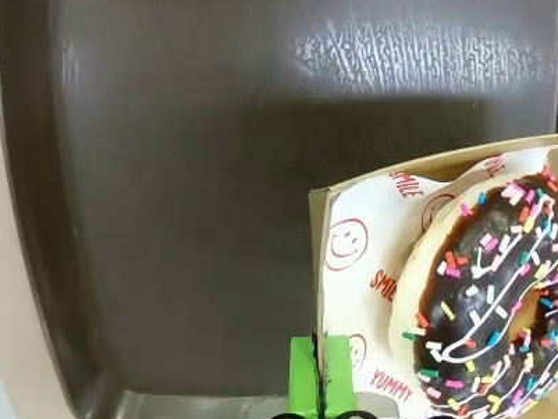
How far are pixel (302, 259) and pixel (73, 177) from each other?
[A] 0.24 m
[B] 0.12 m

[B]

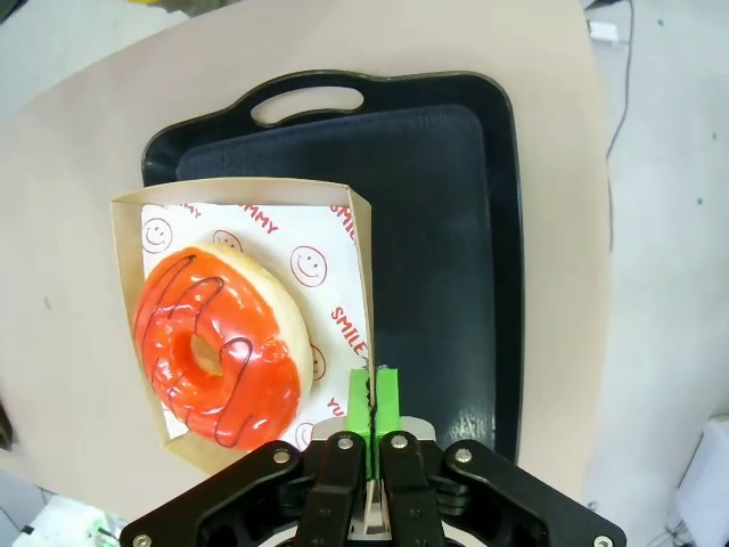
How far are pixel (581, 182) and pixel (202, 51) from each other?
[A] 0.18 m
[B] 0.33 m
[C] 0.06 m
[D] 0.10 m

[B]

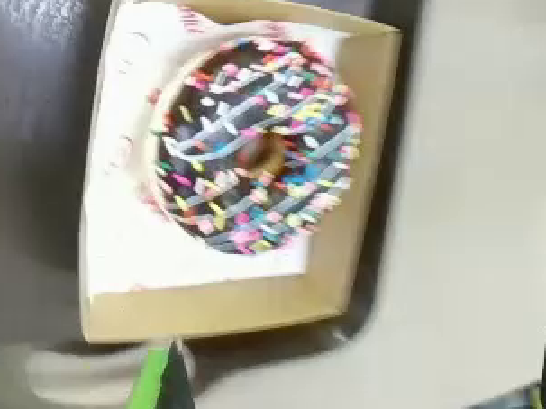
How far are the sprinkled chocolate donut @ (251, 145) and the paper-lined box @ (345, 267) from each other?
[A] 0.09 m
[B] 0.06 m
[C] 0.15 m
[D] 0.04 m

[A]

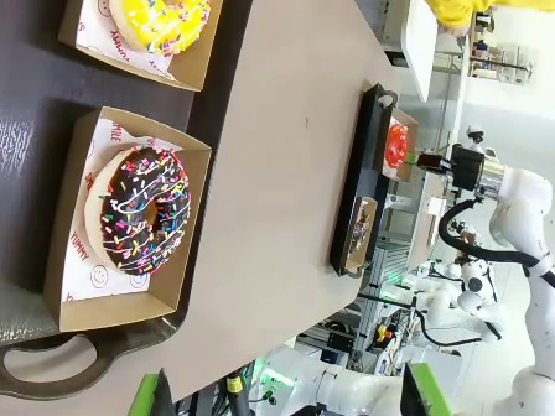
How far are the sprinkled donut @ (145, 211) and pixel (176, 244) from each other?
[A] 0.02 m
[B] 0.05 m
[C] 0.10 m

[B]

